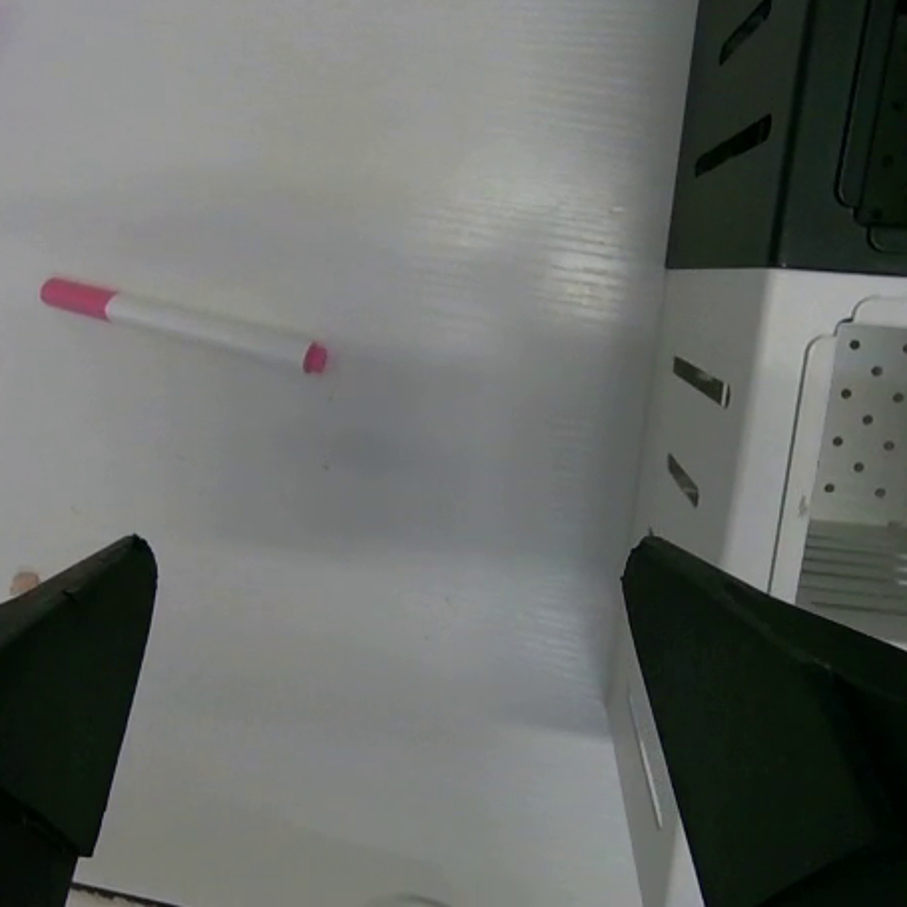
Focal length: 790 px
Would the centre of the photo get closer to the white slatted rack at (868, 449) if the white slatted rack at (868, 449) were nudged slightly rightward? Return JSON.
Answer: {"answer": "no"}
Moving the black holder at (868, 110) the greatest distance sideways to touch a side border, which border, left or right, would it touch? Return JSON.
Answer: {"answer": "left"}
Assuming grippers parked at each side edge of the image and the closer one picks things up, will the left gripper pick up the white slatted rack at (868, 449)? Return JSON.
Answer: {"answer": "no"}
